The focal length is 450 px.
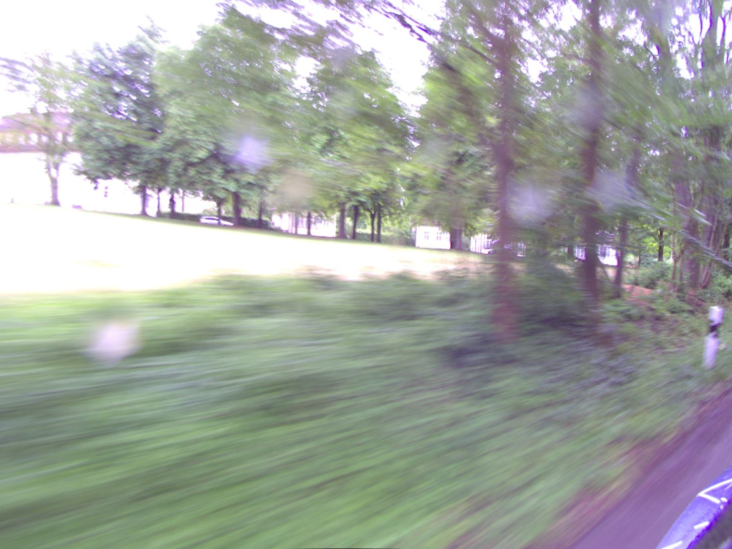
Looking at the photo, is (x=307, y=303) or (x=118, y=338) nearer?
(x=118, y=338)

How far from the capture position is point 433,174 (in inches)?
459

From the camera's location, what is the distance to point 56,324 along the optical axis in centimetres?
425

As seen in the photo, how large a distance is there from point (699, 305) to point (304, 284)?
605 inches

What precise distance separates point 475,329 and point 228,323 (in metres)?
3.14

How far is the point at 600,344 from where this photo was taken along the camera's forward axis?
7616mm

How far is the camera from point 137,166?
36.2m

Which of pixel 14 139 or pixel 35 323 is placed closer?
pixel 35 323

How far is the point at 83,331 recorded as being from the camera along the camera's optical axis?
3.54 m

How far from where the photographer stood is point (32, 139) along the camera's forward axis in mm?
4934

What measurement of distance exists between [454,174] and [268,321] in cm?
922

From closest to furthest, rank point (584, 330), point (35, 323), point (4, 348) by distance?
point (4, 348) → point (35, 323) → point (584, 330)

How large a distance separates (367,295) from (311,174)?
265 centimetres

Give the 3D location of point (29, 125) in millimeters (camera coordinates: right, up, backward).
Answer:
(-3629, 1549, -4739)

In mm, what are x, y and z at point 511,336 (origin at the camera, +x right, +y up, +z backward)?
(2070, -853, -6547)

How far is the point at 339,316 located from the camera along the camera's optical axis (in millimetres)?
6110

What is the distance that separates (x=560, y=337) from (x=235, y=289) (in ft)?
16.2

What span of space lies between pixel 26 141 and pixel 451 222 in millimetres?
10149

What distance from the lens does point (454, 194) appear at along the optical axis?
12876 mm

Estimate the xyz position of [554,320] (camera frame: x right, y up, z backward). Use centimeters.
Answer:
(317, -75, -779)

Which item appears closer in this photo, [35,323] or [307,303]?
[35,323]

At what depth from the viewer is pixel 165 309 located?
5.01m

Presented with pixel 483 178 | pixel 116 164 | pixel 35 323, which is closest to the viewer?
pixel 35 323
